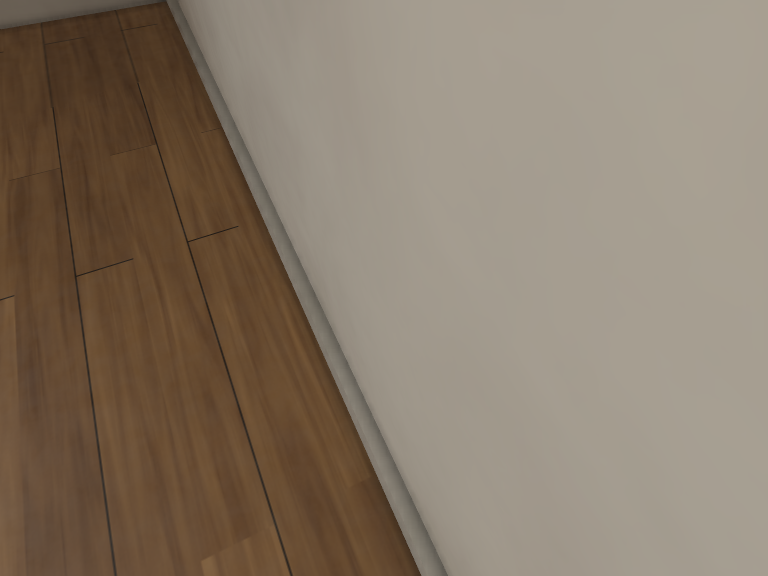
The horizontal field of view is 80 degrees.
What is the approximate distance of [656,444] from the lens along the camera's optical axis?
196mm

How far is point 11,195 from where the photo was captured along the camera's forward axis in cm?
131.3

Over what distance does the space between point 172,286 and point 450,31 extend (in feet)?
3.594

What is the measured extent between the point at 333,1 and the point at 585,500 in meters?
0.387

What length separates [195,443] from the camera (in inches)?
37.13

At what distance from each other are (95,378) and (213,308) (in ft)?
0.946

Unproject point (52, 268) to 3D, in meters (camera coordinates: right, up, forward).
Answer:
(-0.851, 0.050, 1.176)

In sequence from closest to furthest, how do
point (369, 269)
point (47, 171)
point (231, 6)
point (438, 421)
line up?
1. point (438, 421)
2. point (369, 269)
3. point (231, 6)
4. point (47, 171)

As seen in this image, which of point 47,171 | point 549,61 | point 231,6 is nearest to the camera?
point 549,61

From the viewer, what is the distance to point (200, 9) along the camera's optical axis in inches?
46.65

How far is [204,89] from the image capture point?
5.340ft

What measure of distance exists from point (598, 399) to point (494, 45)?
171 millimetres

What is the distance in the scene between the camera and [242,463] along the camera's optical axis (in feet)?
3.032

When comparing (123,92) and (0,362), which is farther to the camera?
(123,92)

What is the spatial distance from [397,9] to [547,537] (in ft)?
1.207

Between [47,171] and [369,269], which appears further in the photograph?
[47,171]

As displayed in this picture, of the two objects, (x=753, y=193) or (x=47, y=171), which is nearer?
(x=753, y=193)

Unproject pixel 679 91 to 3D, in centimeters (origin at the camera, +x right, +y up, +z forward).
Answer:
(8.7, 5.8, 13.5)

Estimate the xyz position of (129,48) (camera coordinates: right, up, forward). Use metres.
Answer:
(-0.978, 0.920, 1.760)

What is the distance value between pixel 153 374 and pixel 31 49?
1.542 metres

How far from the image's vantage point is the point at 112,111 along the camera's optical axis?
154.1cm

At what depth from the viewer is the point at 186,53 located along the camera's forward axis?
5.752ft

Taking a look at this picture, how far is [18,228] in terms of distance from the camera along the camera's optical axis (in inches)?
49.04
